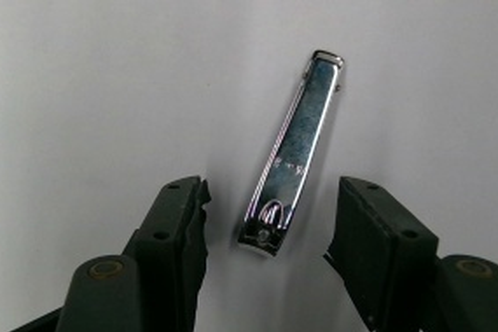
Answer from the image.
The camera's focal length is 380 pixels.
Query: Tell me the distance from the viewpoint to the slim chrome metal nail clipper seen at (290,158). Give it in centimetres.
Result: About 10.1 centimetres
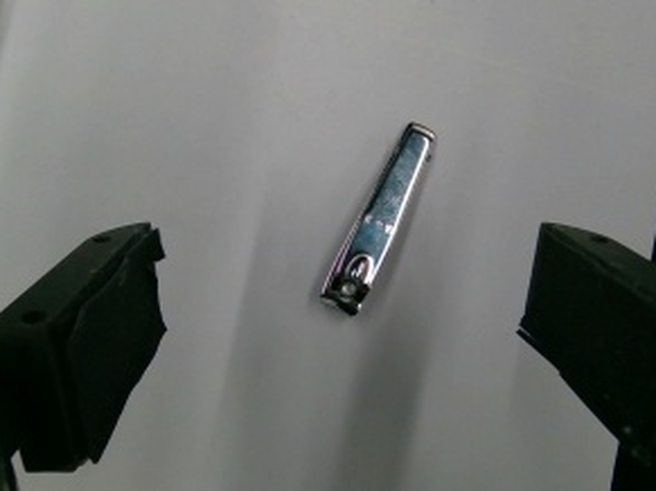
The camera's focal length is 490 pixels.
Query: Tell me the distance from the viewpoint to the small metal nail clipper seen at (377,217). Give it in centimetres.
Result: About 13.4 centimetres
